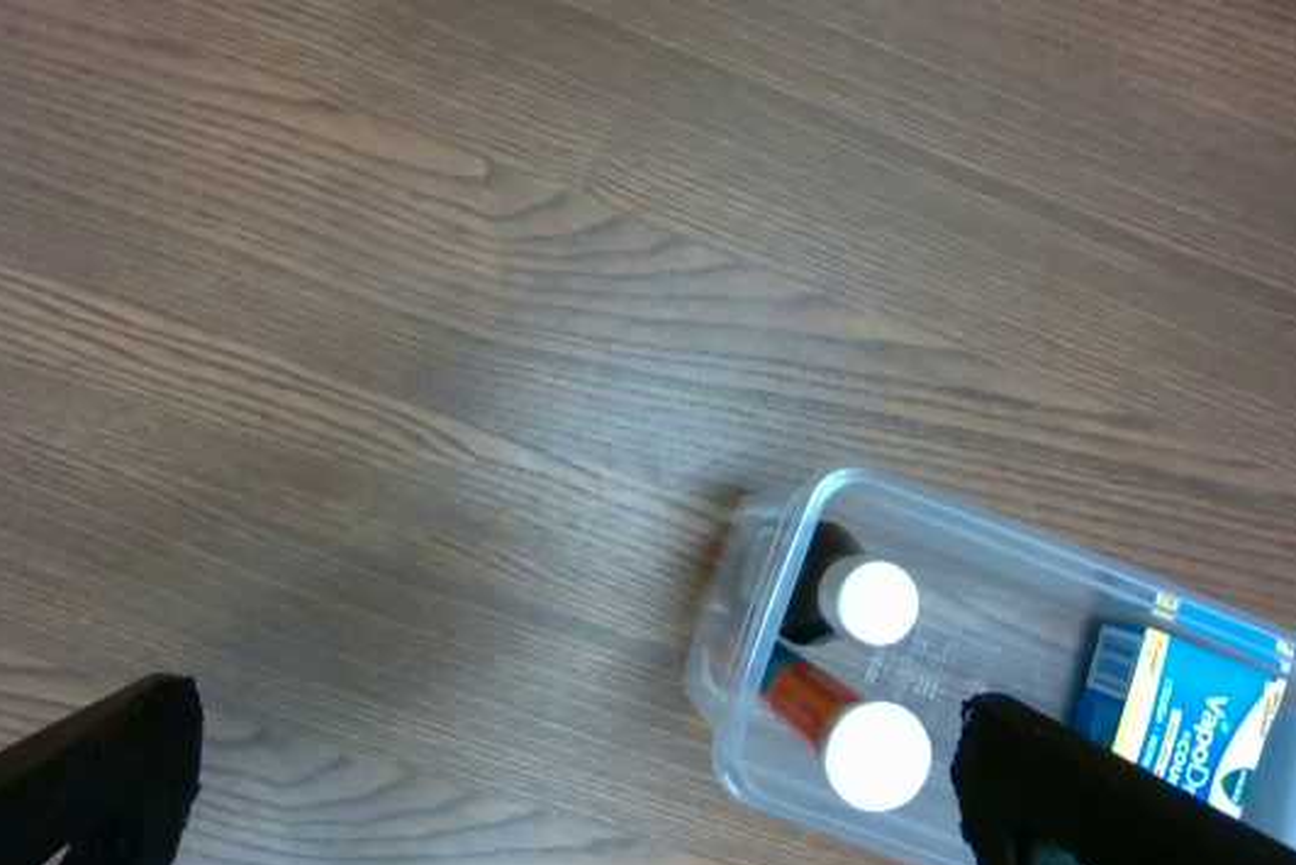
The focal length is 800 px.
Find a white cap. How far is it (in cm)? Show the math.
Position in the image: (878, 739)
Edge pixels: (878, 702), (878, 810)
Size in the image = 810 - 702 = 108 px
Physical size ≈ 3.4 cm
Depth = focal length * physical size / size in the image = 800 * 3.4 / 108 = 25.2 cm
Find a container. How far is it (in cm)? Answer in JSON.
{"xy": [1019, 593], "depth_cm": 40.7}
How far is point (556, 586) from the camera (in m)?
0.38
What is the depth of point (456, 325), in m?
0.37
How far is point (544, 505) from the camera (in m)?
0.38
